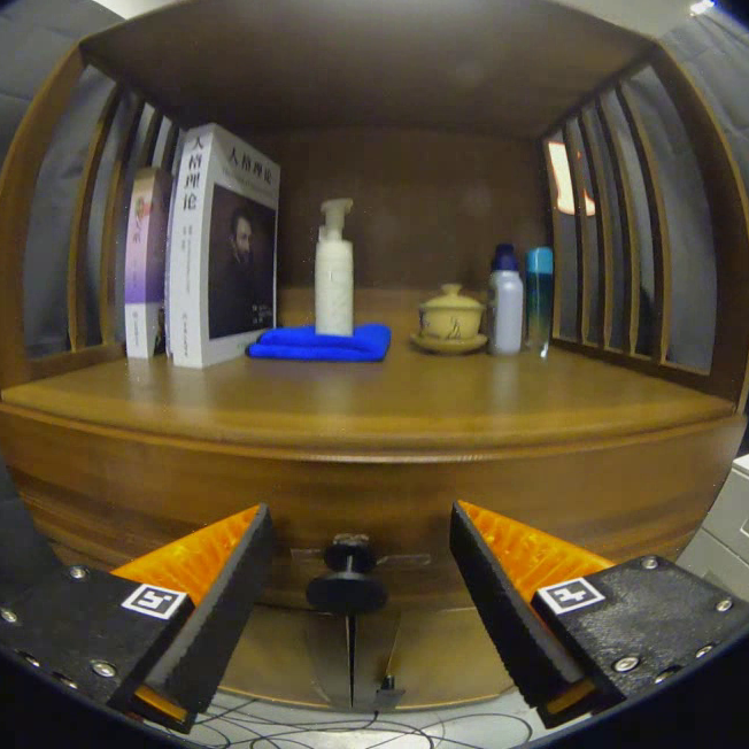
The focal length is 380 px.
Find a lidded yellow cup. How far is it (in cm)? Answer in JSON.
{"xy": [452, 319], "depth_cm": 38.3}
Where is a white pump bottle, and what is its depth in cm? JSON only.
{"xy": [334, 272], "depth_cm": 40.0}
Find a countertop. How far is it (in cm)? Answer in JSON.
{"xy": [356, 400], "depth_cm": 23.9}
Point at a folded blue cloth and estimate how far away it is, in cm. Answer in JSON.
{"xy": [323, 345], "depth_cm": 36.7}
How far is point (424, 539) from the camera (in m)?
0.17
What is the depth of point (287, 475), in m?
0.17
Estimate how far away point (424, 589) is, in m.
0.17
